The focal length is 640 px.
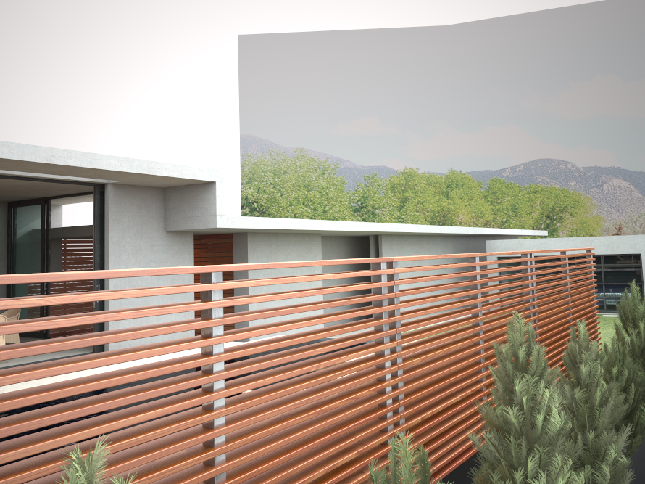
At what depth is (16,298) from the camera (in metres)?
2.32

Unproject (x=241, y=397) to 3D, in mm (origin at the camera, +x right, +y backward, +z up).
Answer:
(-420, -3389, -801)

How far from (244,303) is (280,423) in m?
0.72

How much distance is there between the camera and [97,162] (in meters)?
10.4

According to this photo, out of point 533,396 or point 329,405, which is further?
point 533,396

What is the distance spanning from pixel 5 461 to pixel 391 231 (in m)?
17.2

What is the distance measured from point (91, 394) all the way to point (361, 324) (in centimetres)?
578

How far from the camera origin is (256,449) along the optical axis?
3.36 meters

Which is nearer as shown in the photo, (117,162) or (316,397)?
(316,397)

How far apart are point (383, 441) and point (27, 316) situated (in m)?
13.0

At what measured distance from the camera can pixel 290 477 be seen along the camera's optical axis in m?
3.70

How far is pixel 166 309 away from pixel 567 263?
24.7 feet

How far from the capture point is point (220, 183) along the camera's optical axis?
1285cm

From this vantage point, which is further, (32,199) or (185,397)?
(32,199)

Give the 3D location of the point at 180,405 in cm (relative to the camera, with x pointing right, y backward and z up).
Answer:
(-63, -289, -72)

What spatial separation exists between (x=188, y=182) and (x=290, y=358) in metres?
9.64

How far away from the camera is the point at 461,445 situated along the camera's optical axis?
5663 millimetres

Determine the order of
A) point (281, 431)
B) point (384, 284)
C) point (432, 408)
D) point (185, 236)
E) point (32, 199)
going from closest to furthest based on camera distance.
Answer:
1. point (281, 431)
2. point (384, 284)
3. point (432, 408)
4. point (185, 236)
5. point (32, 199)

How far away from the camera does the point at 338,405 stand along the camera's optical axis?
3984 millimetres

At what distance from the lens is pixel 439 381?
5.39m

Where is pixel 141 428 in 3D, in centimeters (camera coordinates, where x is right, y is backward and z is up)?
(-78, -283, -80)

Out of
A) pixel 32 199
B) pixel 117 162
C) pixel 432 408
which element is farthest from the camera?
pixel 32 199

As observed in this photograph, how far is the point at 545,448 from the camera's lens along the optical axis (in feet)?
14.8
